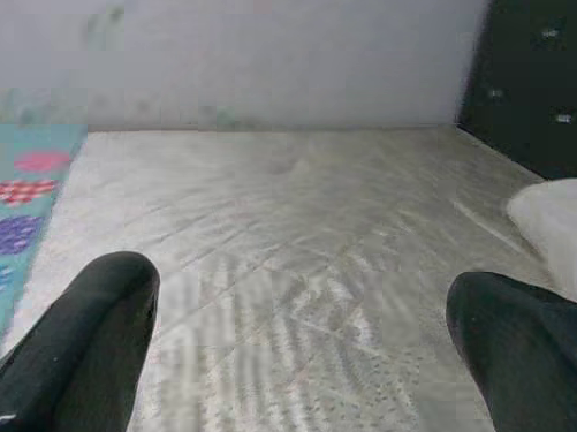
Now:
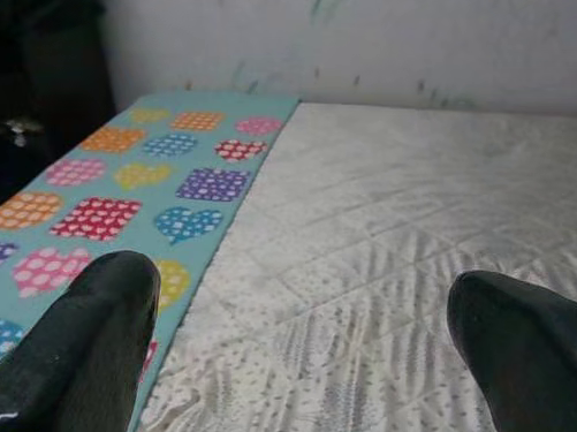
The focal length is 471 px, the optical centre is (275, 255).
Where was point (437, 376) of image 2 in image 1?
[266, 396]
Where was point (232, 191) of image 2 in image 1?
[21, 241]
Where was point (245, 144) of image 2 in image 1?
[30, 184]
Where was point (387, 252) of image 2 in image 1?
[200, 282]
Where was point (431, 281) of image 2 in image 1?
[246, 304]
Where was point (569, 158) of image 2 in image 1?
[340, 168]
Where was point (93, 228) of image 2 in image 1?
out of view
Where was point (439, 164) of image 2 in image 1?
[234, 185]
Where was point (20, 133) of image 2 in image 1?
out of view
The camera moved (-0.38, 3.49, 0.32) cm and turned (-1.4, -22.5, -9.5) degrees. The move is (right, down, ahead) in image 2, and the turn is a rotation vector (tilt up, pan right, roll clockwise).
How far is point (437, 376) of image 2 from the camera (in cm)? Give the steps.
Match in image 1: (266, 396)
Lens distortion: small
Corrected for the turn = (266, 396) rotated by (1.4, 22.5, 9.5) degrees = (433, 404)
Parallax in y = 404 − 376 = 28 px
Pixels from centre = 404 − 255 = 149 px
Depth = (focal length × move down − pixels from centre × move ahead) ÷ parallax = (471 × 3.49 − 149 × 0.32) ÷ 28 = (1643.79 − 47.68) ÷ 28 = 1596.11 ÷ 28 = 57.0 cm
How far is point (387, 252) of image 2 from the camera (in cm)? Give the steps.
Match in image 1: (200, 282)
Lens distortion: small
Corrected for the turn = (200, 282) rotated by (1.4, 22.5, 9.5) degrees = (384, 273)
Parallax in y = 273 − 252 = 21 px
Pixels from centre = 273 − 255 = 18 px
Depth = (focal length × move down − pixels from centre × move ahead) ÷ parallax = (471 × 3.49 − 18 × 0.32) ÷ 21 = (1643.79 − 5.76) ÷ 21 = 1638.03 ÷ 21 = 78.0 cm
